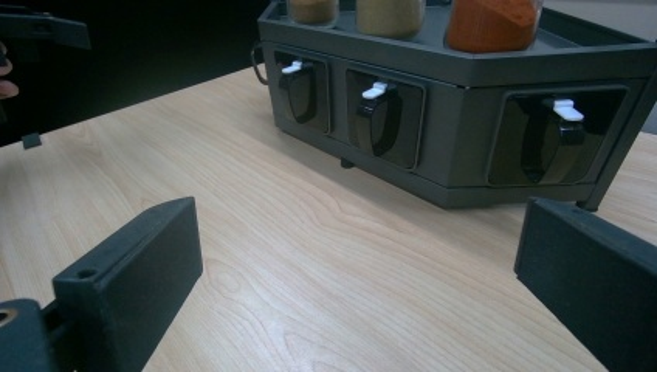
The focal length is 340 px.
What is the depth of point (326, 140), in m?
0.404
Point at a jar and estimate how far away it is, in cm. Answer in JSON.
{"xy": [493, 25], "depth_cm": 24.0}
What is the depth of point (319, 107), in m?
0.377
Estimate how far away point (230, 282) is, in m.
0.270
